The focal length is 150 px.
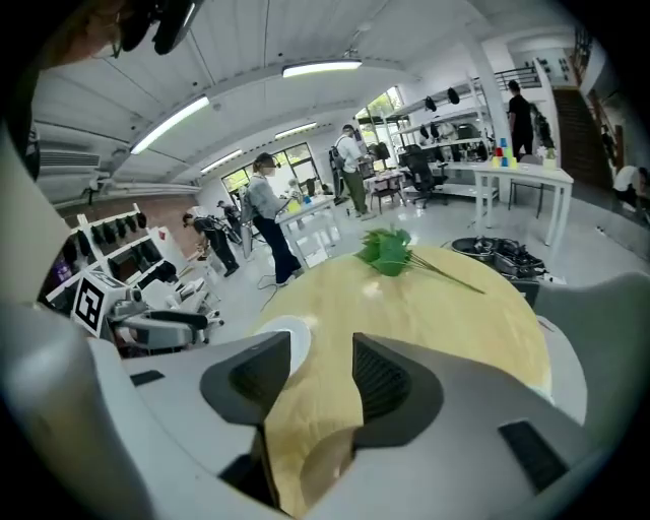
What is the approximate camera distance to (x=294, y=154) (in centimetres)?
464.2

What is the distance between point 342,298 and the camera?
34.6 centimetres

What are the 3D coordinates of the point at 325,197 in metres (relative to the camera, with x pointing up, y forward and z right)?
(0.597, 1.469, 0.023)

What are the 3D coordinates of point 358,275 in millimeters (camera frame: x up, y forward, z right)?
(-48, 392, 91)

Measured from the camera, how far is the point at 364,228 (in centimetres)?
247.8

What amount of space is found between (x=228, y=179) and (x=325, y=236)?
428.1 cm

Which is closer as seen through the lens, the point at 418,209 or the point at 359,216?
the point at 418,209

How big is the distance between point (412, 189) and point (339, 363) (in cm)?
379.5

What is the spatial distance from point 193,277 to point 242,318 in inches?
46.07

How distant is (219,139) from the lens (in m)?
2.634

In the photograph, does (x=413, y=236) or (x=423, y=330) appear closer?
(x=423, y=330)

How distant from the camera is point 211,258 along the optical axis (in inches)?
121.48

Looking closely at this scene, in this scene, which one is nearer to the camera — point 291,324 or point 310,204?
point 291,324

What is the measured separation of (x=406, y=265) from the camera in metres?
0.347

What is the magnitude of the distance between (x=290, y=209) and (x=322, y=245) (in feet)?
3.763

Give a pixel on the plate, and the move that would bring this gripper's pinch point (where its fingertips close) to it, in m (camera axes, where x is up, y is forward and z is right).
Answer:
(301, 340), offset (-0.108, 0.165, -0.036)

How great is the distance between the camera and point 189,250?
119.97 inches

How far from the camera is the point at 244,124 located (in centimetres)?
255.0
